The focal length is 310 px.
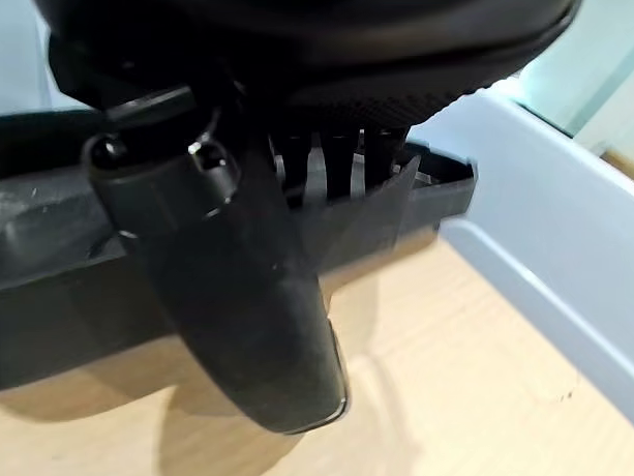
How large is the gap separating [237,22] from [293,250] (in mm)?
41

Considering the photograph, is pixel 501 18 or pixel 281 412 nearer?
pixel 501 18

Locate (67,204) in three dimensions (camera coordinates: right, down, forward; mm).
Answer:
(-144, -19, 180)

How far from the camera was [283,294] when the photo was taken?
0.067m

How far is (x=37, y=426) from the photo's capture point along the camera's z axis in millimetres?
102

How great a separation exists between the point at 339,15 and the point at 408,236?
0.452ft

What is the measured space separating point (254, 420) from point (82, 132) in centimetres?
21.6

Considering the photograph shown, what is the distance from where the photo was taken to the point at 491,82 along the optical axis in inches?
2.39

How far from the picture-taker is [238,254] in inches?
2.35

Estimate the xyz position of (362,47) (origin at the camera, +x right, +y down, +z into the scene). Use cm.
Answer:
(0.7, -2.9, 4.9)

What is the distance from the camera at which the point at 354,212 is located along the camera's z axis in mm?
108

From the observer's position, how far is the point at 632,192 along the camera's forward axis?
0.154m

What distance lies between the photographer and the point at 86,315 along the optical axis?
0.084 metres

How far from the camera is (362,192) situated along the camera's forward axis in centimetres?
11.7

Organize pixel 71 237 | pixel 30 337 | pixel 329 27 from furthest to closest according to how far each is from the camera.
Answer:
1. pixel 71 237
2. pixel 30 337
3. pixel 329 27

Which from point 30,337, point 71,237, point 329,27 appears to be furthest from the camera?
point 71,237

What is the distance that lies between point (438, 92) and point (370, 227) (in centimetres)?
6.0

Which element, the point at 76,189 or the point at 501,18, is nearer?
the point at 501,18

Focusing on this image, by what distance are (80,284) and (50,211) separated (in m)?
0.134

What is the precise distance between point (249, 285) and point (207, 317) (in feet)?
0.037

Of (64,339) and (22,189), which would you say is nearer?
(64,339)

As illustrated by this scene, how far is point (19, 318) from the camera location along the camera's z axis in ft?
0.252

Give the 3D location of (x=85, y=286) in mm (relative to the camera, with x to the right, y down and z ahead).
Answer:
(-59, 12, 79)
